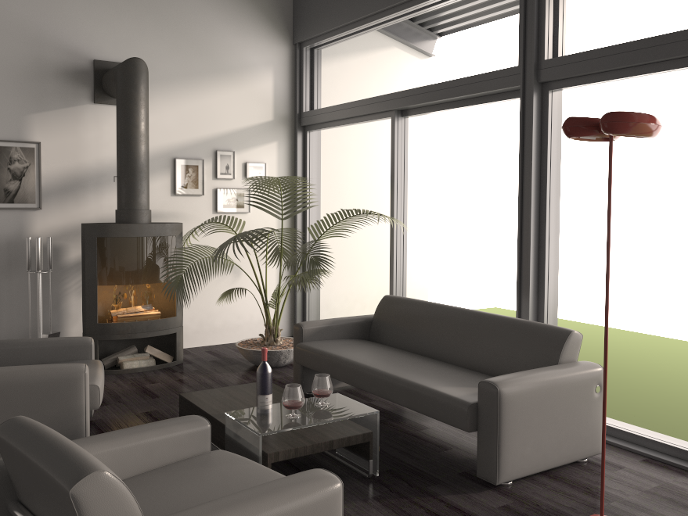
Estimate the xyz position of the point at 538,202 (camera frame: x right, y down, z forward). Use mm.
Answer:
(1297, -373, 4595)

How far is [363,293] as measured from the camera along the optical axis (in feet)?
25.8

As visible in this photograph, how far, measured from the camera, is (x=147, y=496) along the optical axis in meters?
2.42

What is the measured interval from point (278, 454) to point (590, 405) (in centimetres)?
172

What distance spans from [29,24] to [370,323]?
3812mm

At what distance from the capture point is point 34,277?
5997 mm

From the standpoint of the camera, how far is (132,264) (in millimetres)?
5715

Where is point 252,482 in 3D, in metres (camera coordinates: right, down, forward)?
(-0.33, 0.80, 2.50)

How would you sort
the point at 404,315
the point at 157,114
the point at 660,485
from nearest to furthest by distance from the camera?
1. the point at 660,485
2. the point at 404,315
3. the point at 157,114

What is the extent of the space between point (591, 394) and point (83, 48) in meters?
5.01

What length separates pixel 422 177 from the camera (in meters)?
8.23

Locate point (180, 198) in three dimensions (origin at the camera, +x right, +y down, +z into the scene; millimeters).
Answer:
(-1566, -574, 6642)

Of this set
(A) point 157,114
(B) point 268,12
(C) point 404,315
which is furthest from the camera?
(B) point 268,12

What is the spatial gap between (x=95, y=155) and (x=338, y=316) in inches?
121

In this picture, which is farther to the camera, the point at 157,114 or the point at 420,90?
the point at 157,114

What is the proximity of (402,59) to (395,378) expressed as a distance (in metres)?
4.96

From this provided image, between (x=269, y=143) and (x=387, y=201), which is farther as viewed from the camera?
(x=387, y=201)

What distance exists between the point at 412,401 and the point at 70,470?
2292 mm

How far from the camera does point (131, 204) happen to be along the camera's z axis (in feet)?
18.9

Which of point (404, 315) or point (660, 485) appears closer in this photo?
point (660, 485)

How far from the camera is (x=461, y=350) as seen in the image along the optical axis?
4.48 m

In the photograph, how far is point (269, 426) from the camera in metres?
3.33

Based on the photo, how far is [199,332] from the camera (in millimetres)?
6848
